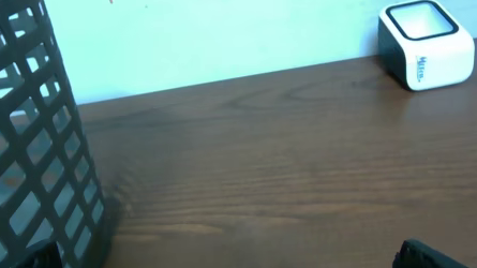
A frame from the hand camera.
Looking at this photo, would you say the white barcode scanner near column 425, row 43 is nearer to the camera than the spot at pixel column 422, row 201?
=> No
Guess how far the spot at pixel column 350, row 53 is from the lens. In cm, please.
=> About 59.6 centimetres
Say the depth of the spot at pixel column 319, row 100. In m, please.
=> About 0.503 metres
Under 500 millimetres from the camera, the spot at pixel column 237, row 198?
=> Yes
